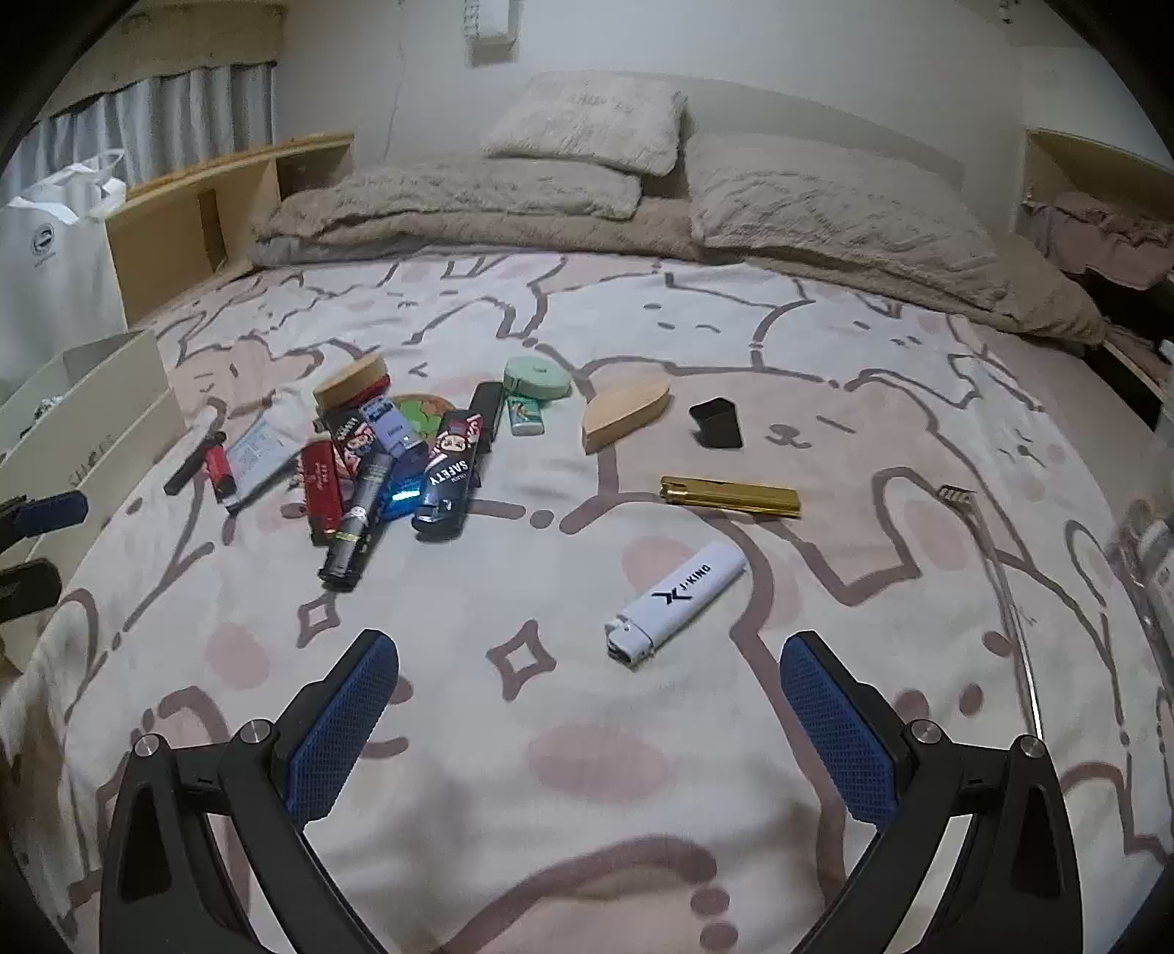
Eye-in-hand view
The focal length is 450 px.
**4 cm wide hole, the white lighter @ (642, 627) pass or not**
yes

**Quick one: the white lighter @ (642, 627) or the yellow lighter @ (690, 492), which is farther out from the camera?**
The yellow lighter is farther.

**Estimate the distance that separates the cartoon-print sheet @ (536, 796) and the yellow lighter @ (690, 492). Use cm.**
About 17 cm apart.

